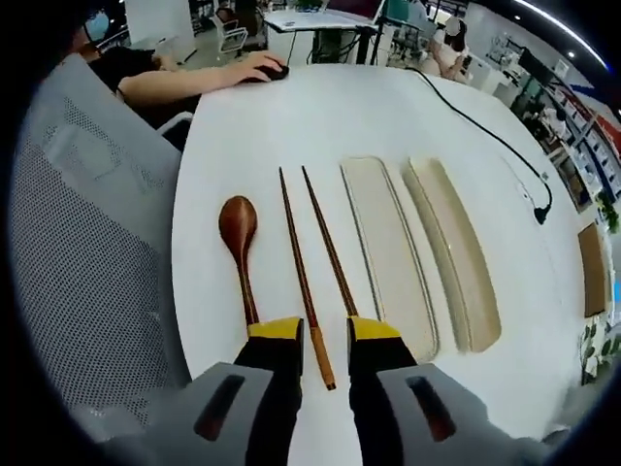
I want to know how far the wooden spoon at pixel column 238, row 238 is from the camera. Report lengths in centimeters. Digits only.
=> 17.9
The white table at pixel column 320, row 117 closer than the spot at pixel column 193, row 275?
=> no
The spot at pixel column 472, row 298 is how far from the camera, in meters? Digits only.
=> 0.160
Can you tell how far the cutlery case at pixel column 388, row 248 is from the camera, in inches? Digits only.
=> 7.6
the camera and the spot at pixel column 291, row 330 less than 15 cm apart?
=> yes
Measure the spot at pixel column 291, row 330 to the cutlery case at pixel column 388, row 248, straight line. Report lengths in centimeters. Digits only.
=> 13.4
